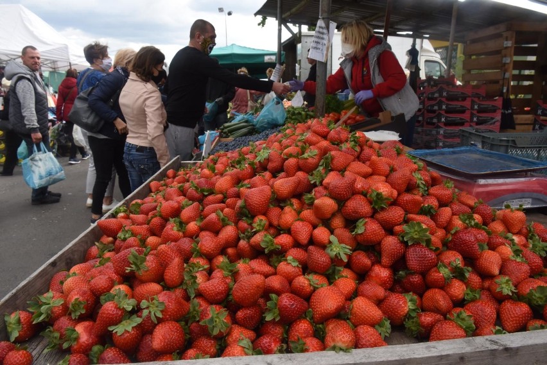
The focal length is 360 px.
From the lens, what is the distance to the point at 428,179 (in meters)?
2.13

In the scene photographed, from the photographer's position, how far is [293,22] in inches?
324

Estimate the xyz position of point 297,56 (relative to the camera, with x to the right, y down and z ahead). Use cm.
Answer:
(80, -416, 1191)

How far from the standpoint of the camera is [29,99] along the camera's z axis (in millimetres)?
5445

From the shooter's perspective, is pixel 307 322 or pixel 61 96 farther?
pixel 61 96

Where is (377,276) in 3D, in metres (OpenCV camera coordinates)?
(0.47, 0.42, 1.63)

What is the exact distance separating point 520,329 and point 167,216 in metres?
1.87

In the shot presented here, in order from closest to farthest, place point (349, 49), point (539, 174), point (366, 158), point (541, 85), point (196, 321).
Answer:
point (196, 321) → point (366, 158) → point (539, 174) → point (349, 49) → point (541, 85)

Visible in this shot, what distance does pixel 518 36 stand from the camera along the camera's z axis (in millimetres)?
6941

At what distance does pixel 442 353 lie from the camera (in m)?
1.24

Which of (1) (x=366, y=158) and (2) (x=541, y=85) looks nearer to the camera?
(1) (x=366, y=158)

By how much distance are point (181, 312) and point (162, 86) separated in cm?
545

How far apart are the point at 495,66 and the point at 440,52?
15.7 m

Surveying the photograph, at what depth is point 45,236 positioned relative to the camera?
15.9ft

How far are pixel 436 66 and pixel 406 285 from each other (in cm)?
1408

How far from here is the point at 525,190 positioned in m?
2.65

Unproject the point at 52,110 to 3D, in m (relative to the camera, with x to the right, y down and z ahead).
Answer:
(-7.63, -2.48, 12.43)

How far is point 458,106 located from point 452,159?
289cm

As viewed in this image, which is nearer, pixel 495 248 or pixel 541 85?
pixel 495 248

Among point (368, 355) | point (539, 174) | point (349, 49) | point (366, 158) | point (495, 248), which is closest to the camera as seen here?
point (368, 355)

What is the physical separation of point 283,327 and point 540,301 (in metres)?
1.10

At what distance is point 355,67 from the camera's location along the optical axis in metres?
4.51

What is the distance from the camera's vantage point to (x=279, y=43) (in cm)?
747
